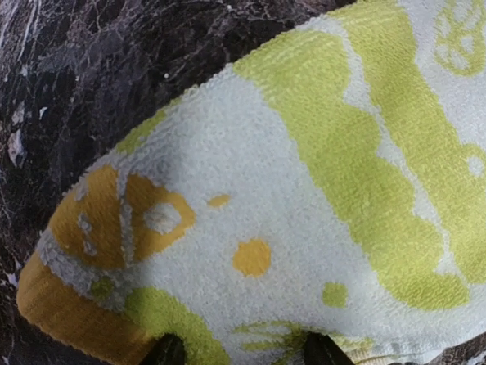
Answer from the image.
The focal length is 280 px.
(1) Does the direction the gripper faces take it within 4 centimetres of the towel at (316, 190)? True or false?
Solution: false
(2) Give the along-axis distance from the fingertip plane to the towel at (316, 190). Use centimetres.
Solution: 1.2 centimetres
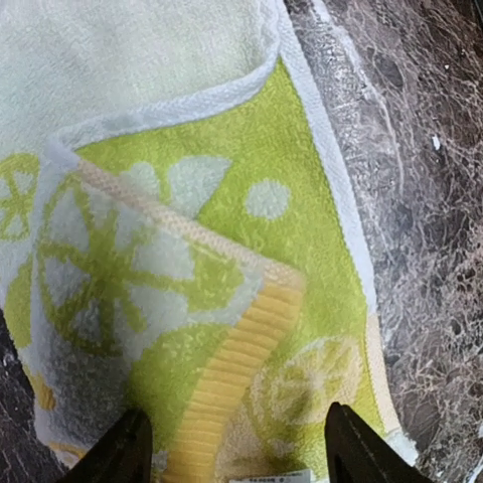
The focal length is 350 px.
(3) Does the direction the gripper faces take it within 2.3 centimetres of the towel at (175, 252)? True or false?
Solution: false
(4) Give the along-axis distance from the fingertip plane to the towel at (175, 252). Use centimetres.
Solution: 2.6 centimetres
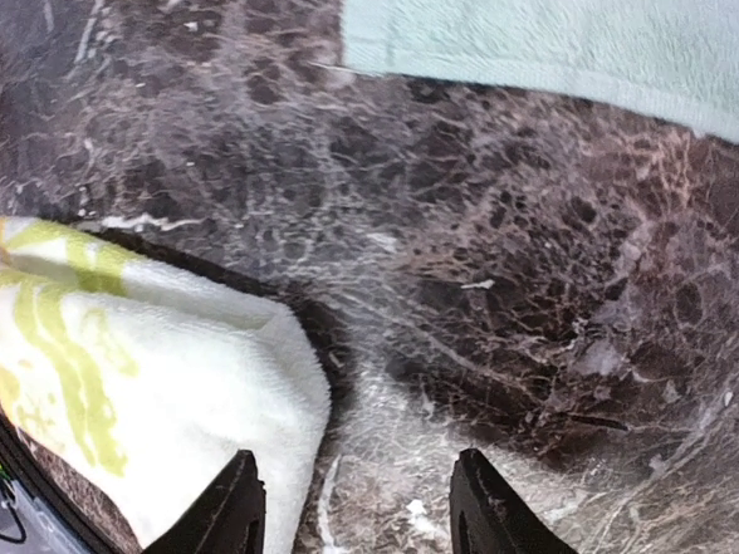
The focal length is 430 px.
(5) Does the direction the gripper faces take it within 3 centimetres of the towel at (147, 371)? True or false?
Solution: false
(6) Give the along-axis distance from the fingertip plane to the towel at (147, 371). Use centimetres.
Solution: 4.3 centimetres
